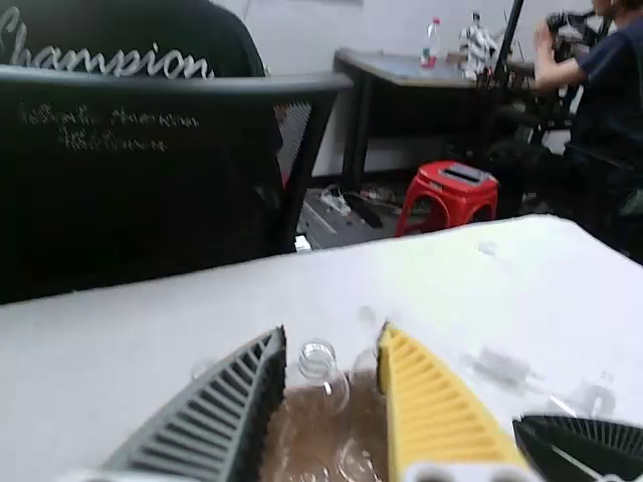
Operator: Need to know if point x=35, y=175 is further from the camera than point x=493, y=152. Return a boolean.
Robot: False
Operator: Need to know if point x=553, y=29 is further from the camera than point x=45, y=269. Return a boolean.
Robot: True
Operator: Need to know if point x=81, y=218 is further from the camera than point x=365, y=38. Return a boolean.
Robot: False
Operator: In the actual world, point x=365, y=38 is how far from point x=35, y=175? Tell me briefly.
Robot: It's about 2076 millimeters.
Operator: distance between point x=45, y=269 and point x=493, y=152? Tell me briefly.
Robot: Approximately 1575 millimeters.
